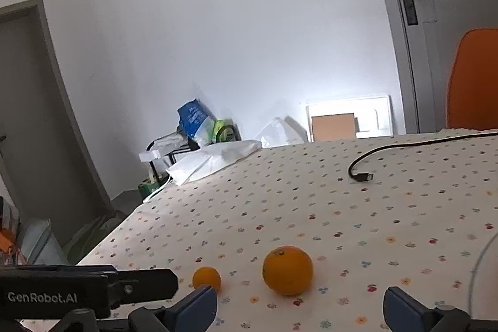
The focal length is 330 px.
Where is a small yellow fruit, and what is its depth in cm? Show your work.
Location: (207, 275)
Edges: (193, 275), (221, 281)
Size in pixels = √((221 − 193)² + (281 − 275)²) = 29 px
Real size ≈ 2.4 cm
Depth = focal length × real size / size in pixels = 330 × 2.4 / 29 = 27.3 cm
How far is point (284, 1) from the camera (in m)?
1.464
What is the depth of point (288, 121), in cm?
183.3
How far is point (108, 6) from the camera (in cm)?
169.9
